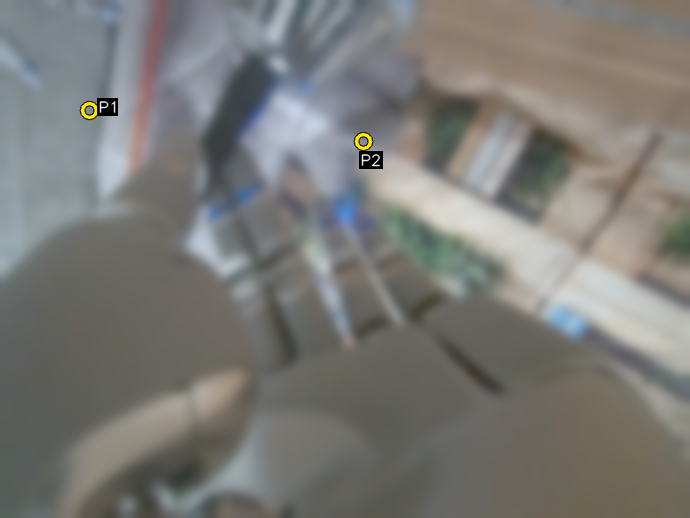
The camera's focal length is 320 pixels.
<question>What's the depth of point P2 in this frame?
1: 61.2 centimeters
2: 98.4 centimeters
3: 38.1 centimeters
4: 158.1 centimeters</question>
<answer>1</answer>
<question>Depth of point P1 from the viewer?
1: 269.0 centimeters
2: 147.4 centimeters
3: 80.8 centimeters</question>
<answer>3</answer>
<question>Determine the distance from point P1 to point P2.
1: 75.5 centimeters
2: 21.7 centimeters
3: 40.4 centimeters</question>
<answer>1</answer>
